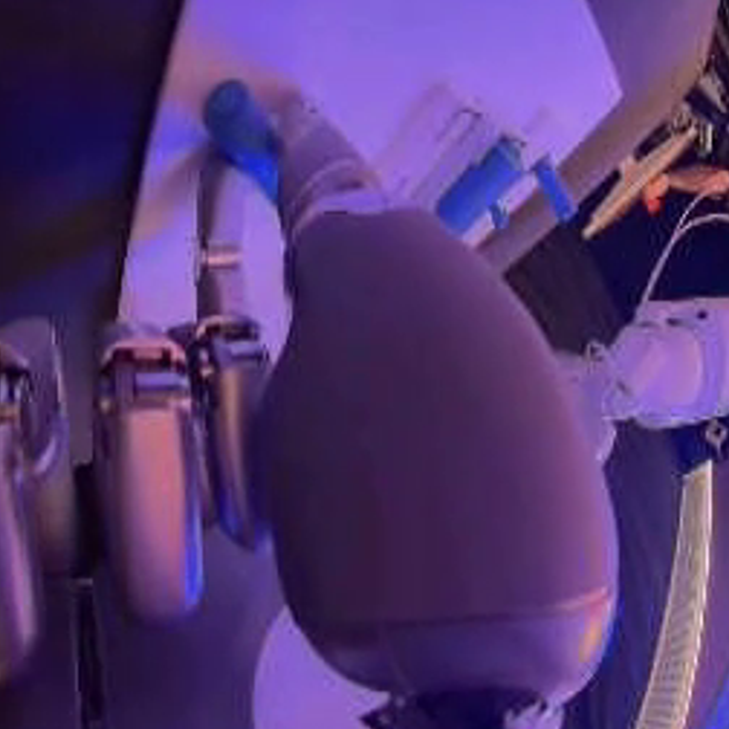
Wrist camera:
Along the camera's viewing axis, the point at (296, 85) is 0.104 m out.
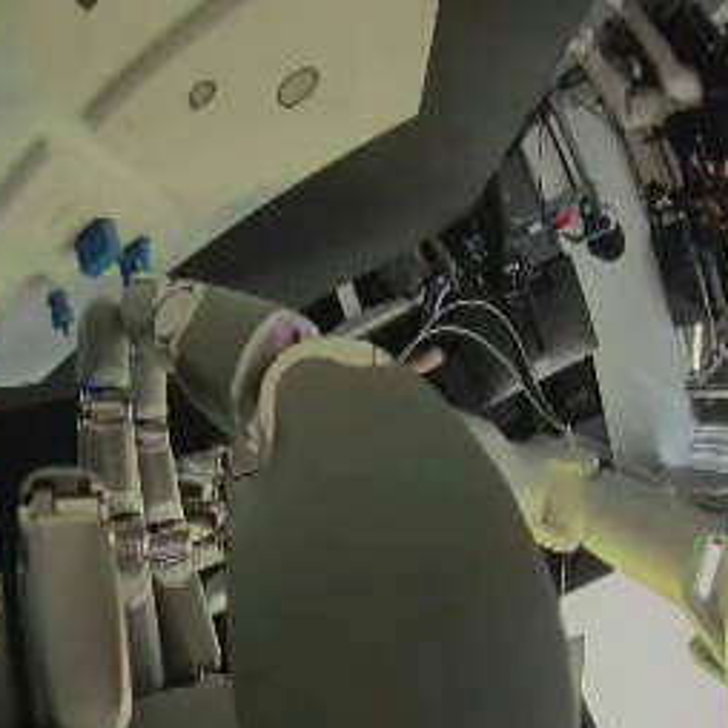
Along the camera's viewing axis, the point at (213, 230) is 0.269 m out.
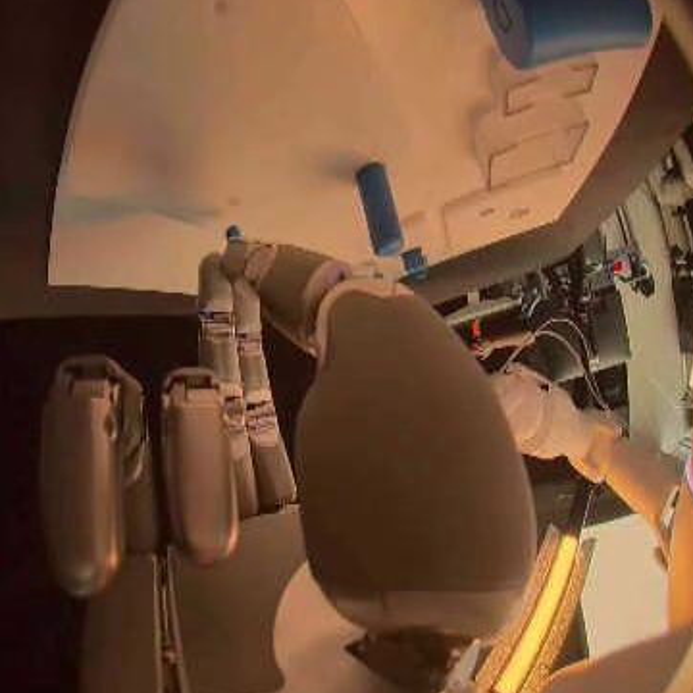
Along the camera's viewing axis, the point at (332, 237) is 0.210 m out.
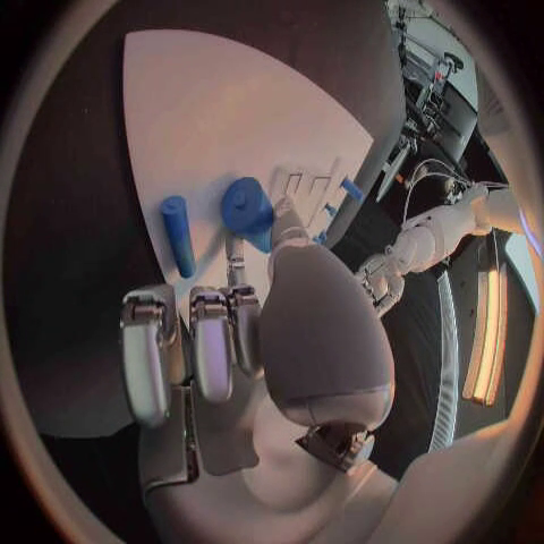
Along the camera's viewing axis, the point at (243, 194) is 0.103 m out.
